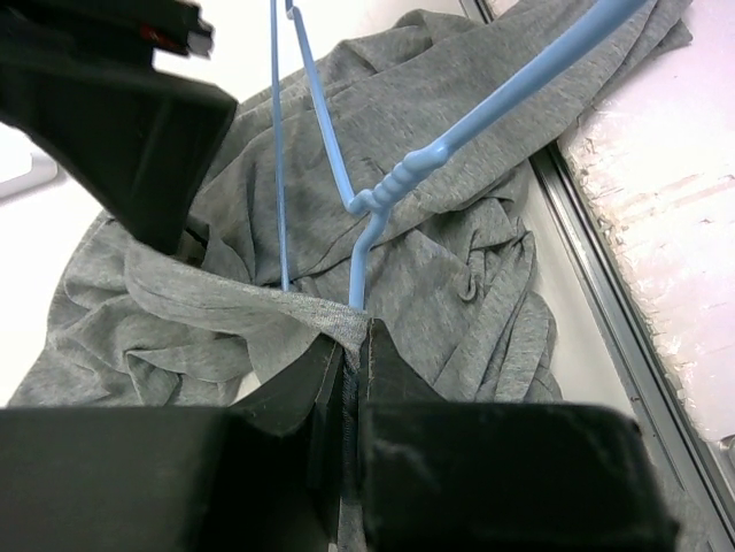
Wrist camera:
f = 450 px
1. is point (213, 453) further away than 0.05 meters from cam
Nope.
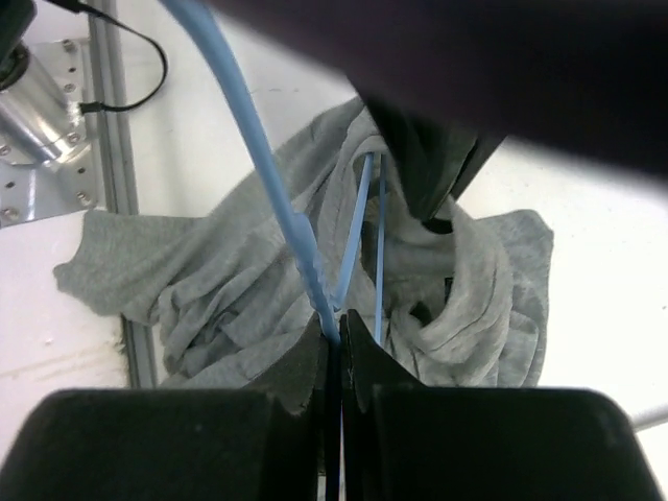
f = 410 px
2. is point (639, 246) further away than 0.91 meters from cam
Nope.
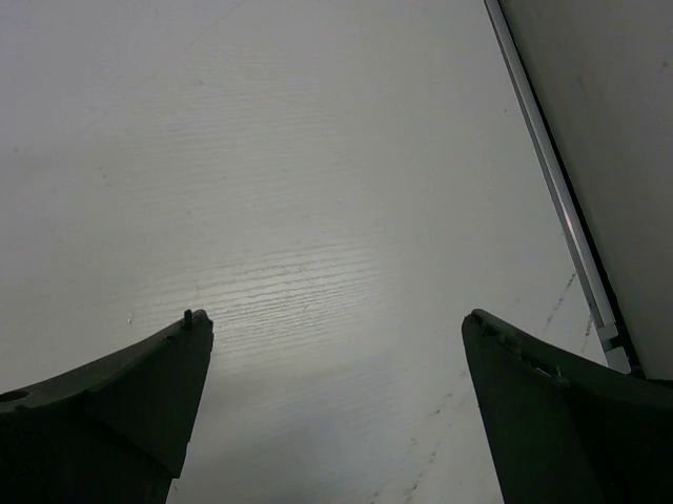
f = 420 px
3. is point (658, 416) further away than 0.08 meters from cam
Nope.
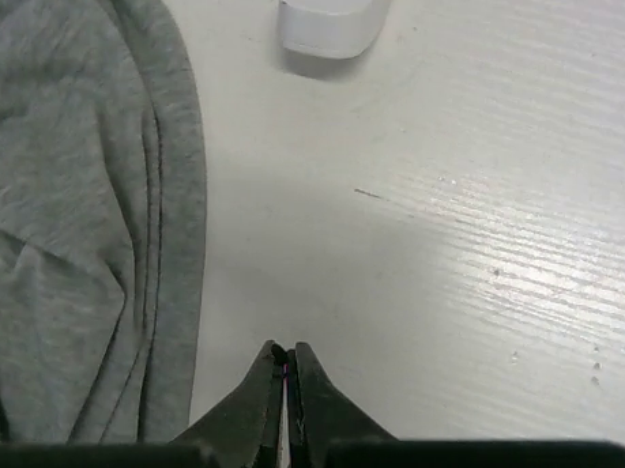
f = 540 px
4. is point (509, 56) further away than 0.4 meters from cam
Nope.
